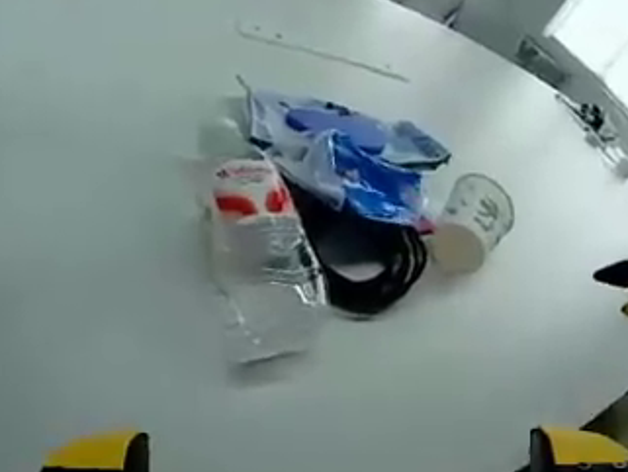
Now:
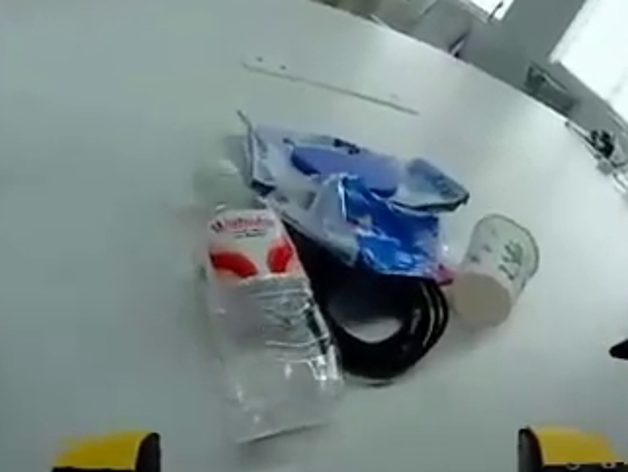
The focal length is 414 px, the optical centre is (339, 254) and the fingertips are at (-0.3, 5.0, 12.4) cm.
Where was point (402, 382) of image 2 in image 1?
[384, 318]
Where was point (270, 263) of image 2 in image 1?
[268, 204]
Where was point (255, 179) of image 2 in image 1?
[253, 136]
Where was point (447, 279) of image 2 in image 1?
[427, 229]
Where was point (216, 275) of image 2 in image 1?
[220, 215]
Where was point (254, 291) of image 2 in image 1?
[254, 228]
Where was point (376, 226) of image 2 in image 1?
[363, 179]
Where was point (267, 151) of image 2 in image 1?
[264, 113]
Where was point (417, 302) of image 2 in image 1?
[399, 248]
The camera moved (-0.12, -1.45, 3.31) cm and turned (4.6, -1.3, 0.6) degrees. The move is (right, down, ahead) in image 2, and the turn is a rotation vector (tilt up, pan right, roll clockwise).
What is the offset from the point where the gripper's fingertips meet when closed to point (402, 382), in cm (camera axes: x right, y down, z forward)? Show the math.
Same point in image 1: (384, 318)
Lens distortion: too large to triangulate
Estimated depth ~ 26.1 cm
Right of the camera ~ 4.1 cm
Down from the camera ~ 8.5 cm
From the fingertips = (right, down, depth) - fingertips = (4.1, 8.5, 26.1) - (-0.3, 5.0, 12.4) = (4.4, 3.5, 13.7) cm
Would closing now pinch that exact spot? no
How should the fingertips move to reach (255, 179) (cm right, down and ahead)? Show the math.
Same point in image 1: (253, 136)
Lens distortion: small
Without the rotation = (253, 136) rotated by (-4.6, 1.3, -0.6) degrees = (263, 172)
Parallax in x = 263 - 255 = 8 px, too small to triangulate
Estimated depth ~ 30.4 cm
Right of the camera ~ -6.3 cm
Down from the camera ~ -5.6 cm
From the fingertips = (right, down, depth) - fingertips = (-6.3, -5.6, 30.4) - (-0.3, 5.0, 12.4) = (-6.0, -10.6, 18.0) cm
Would closing now pinch that exact spot? no
